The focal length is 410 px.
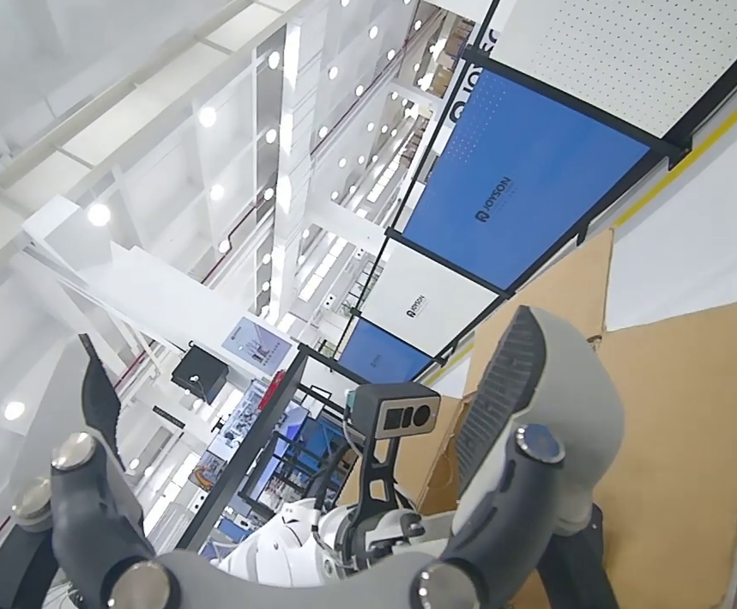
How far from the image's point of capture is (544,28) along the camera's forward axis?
1954 millimetres

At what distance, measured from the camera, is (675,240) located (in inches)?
70.78

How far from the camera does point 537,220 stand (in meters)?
2.824

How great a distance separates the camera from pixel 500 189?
9.003 ft

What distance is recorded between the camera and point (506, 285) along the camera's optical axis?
335.4cm

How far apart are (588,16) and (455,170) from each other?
43.14 inches

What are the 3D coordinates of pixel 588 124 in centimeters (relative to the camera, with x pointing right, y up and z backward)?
(114.2, 92.0, -223.7)

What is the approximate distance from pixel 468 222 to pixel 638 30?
4.845 ft

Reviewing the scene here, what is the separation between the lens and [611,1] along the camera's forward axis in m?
1.771

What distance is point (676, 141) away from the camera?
2.130 metres

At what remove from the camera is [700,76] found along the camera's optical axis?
6.141 ft

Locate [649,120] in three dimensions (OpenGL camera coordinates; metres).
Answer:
(1.372, 0.886, -2.101)

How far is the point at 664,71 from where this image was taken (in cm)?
191.2

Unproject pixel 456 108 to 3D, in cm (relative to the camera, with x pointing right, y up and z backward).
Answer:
(49.8, 111.2, -242.6)

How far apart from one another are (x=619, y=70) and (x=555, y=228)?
104.8 centimetres

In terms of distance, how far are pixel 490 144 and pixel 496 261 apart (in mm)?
994

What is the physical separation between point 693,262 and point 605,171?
0.971 metres

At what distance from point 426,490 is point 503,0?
2225 millimetres
